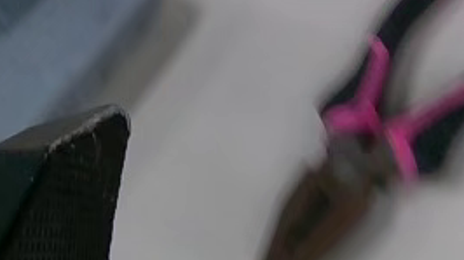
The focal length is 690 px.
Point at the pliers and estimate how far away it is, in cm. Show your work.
Pixel: (374, 149)
Edges: (339, 89), (443, 162)
Size in the image = sqrt((443 - 339)**2 + (162 - 89)**2) = 127 px
True size ~ 4.5 cm
Depth = focal length * true size / size in the image = 690 * 4.5 / 127 = 24.4 cm
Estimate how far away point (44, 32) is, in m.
0.288
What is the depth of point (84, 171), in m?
0.084
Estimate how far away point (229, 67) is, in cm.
27.3
